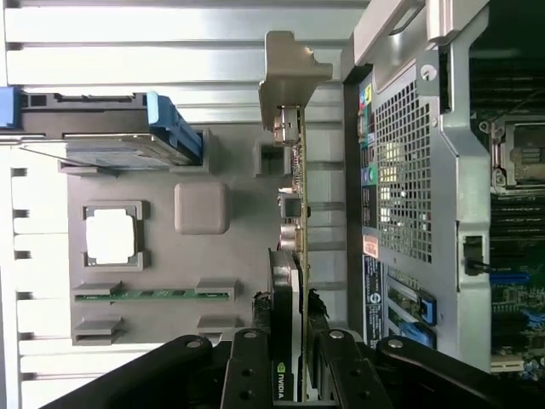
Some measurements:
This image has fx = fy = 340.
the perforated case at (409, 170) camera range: 22.1 cm.
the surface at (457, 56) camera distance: 18.0 cm.
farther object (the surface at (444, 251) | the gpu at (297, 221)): The surface at (444, 251).
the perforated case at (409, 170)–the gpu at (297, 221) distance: 10.8 cm.
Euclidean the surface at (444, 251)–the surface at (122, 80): 31.8 cm.
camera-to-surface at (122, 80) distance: 32.6 cm.
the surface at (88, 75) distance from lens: 32.5 cm.
